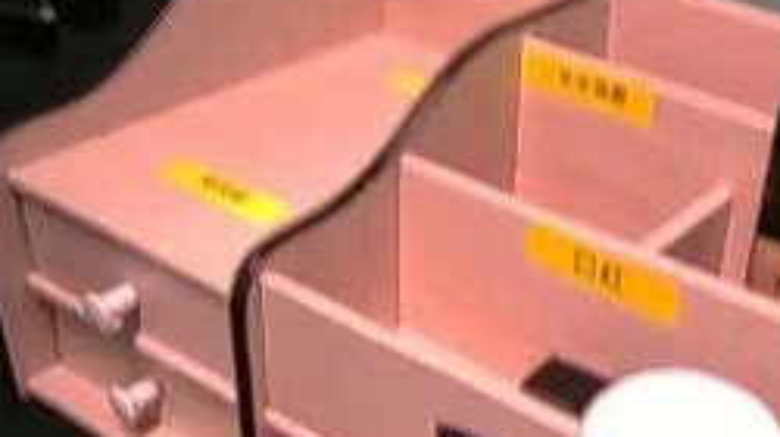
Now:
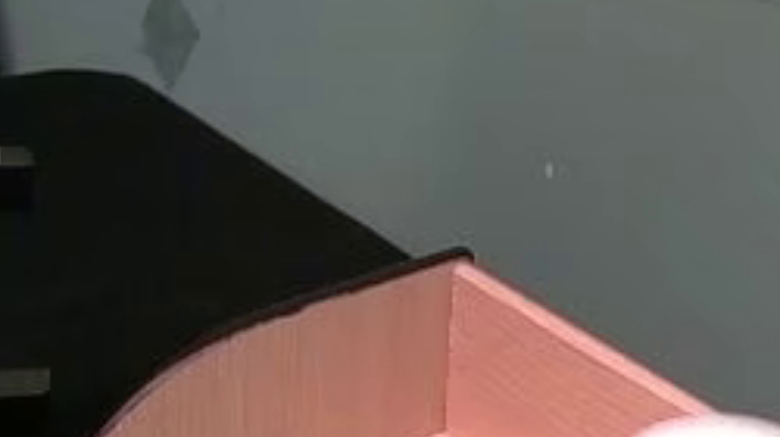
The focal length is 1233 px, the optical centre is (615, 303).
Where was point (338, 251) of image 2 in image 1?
hidden
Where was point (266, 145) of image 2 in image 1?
out of view
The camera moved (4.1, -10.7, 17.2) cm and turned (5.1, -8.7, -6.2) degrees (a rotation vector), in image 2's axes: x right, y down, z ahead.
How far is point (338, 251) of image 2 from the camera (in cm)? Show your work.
Same point in image 1: hidden, so can't triangulate
Depth ≈ 62.3 cm
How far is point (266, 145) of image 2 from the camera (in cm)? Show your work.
Same point in image 1: out of view, so can't triangulate
Depth ≈ 71.3 cm
